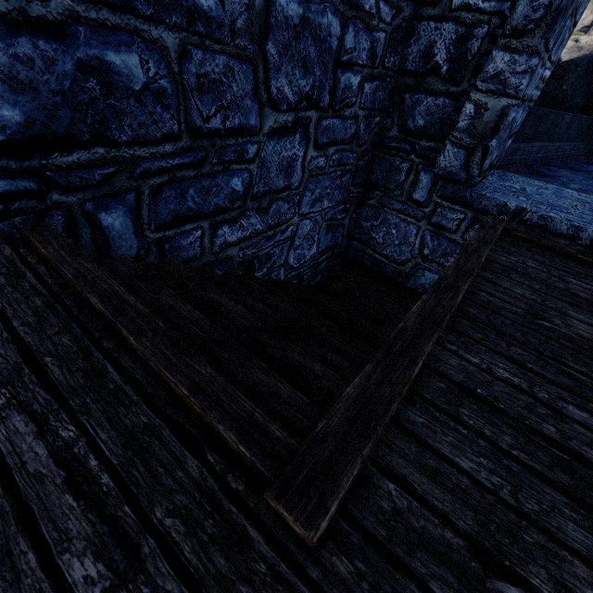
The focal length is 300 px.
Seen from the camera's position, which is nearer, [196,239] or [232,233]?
[196,239]

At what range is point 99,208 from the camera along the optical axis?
2008 millimetres

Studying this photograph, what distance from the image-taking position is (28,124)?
1.54 meters

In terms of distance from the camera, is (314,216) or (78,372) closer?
(78,372)

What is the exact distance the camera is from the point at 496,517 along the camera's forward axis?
93cm

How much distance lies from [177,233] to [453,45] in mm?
3963

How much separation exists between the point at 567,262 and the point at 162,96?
3.45m

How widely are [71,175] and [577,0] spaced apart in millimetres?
5239

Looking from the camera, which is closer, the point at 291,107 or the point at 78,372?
the point at 78,372

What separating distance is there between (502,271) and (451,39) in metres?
3.21

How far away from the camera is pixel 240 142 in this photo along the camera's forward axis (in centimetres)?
265

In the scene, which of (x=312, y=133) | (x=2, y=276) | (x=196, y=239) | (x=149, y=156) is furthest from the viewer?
(x=312, y=133)

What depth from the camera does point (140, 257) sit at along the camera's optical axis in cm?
243

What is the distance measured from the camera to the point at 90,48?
159cm

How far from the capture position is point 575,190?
201 inches

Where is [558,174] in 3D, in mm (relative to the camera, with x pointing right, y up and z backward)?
(5614, 2613, -6359)

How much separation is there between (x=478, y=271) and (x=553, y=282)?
1.98 ft

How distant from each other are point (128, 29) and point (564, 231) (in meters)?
4.75

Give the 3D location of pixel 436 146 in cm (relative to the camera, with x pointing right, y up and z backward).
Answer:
(195, 208, -412)

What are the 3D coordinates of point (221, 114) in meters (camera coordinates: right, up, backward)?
(-0.60, 1.46, -2.38)

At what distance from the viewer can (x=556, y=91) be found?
5984mm

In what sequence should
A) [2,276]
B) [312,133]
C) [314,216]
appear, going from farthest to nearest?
[314,216] → [312,133] → [2,276]

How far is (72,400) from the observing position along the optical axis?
998mm
